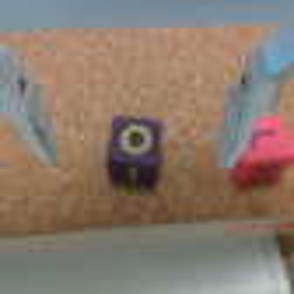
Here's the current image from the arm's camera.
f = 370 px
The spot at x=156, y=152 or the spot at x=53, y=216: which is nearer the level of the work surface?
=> spot at x=53, y=216
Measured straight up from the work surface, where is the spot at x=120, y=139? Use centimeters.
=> 3.5
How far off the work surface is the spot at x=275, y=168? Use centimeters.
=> 2.2
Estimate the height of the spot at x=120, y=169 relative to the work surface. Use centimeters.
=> 2.3
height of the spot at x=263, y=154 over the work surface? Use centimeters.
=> 3.5
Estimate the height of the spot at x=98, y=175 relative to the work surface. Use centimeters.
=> 0.0
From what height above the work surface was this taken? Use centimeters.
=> 24.5
